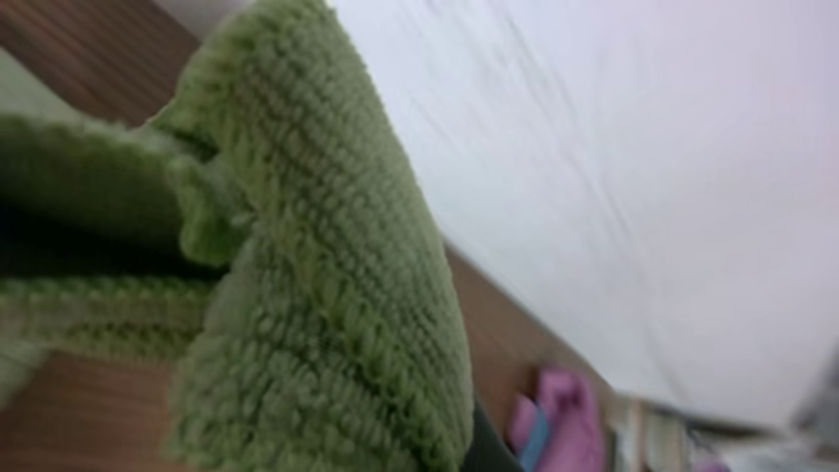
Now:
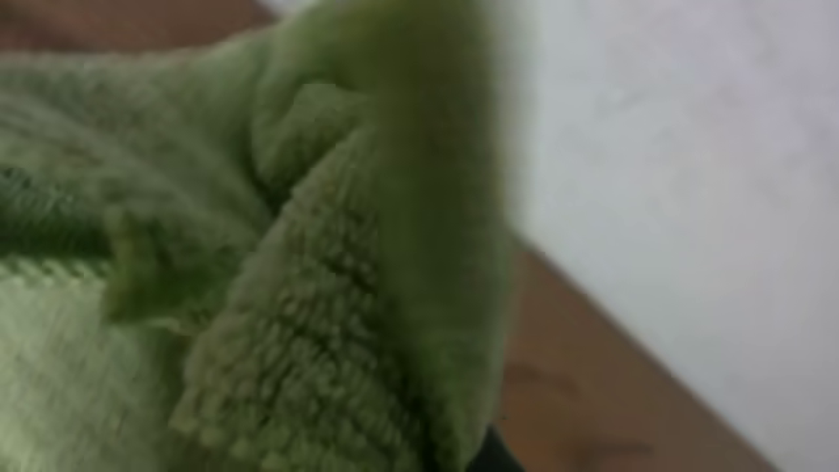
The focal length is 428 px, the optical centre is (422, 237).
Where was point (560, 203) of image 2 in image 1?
hidden
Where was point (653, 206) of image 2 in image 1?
[410, 92]
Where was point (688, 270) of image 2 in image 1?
[449, 154]
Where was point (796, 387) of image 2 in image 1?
[538, 252]
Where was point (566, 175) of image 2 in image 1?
hidden
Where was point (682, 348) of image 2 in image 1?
[457, 225]
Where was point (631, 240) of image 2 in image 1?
[399, 126]
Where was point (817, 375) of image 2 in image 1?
[549, 241]
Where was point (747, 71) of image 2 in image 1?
out of view
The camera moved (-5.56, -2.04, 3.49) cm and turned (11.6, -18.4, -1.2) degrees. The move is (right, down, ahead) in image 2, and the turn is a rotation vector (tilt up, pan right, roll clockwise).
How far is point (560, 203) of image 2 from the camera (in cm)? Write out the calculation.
Same point in image 1: hidden, so can't triangulate
Estimated depth ≈ 28.9 cm
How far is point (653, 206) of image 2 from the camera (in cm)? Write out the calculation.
Same point in image 1: (410, 92)
Lens distortion: small
Without the rotation = (410, 92) rotated by (-11.6, 18.4, 1.2) degrees = (551, 181)
Parallax in x = 551 - 653 = -102 px
Pixels from centre = 551 - 422 = 129 px
Depth = (focal length * move right - pixels from centre * move ahead) / parallax = (428 * (-5.56) - 129 * 3.49) / (-102) = (-2379.68 - 450.21) / (-102) = -2829.89 / (-102) = 27.7 cm
